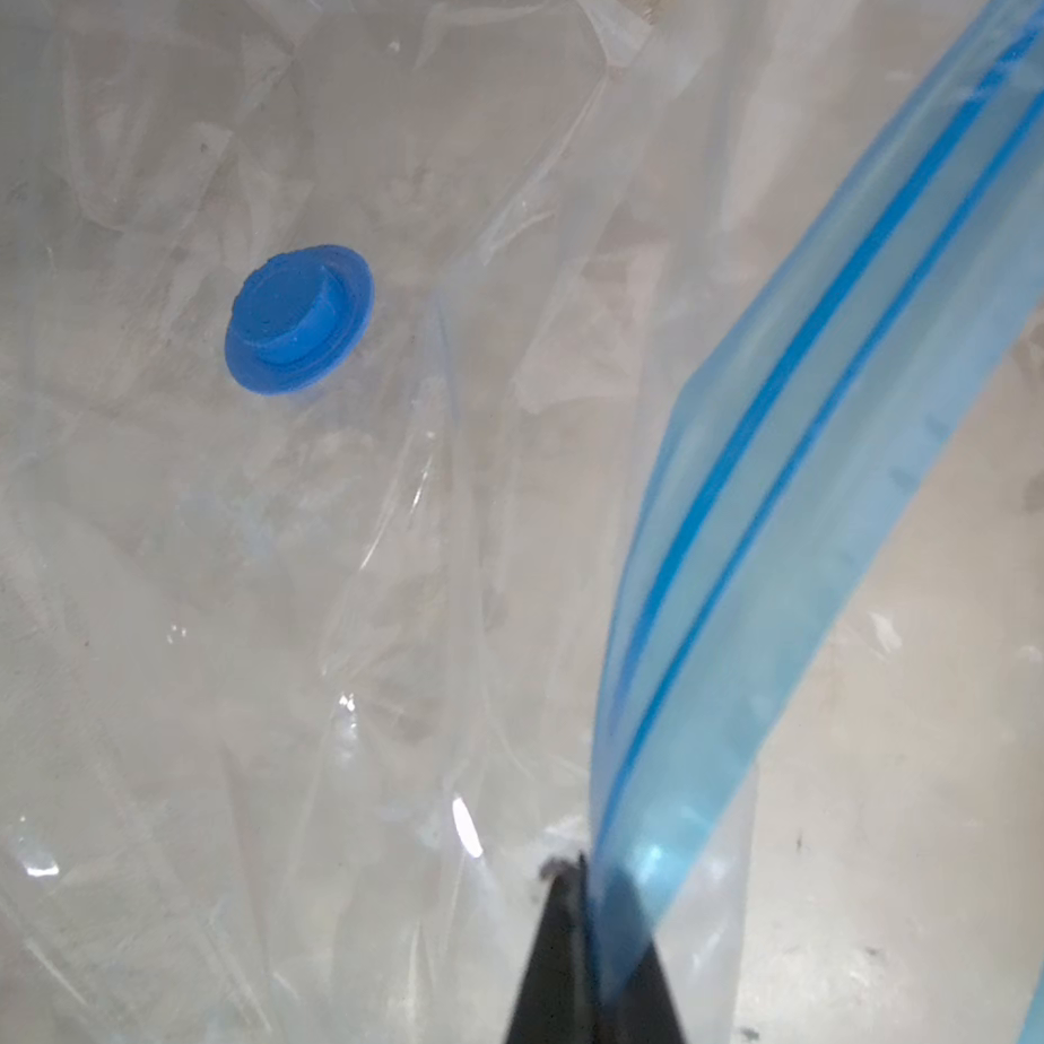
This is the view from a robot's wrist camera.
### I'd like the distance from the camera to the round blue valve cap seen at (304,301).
10.2 in, roughly.

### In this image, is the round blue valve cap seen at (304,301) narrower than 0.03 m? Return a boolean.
False

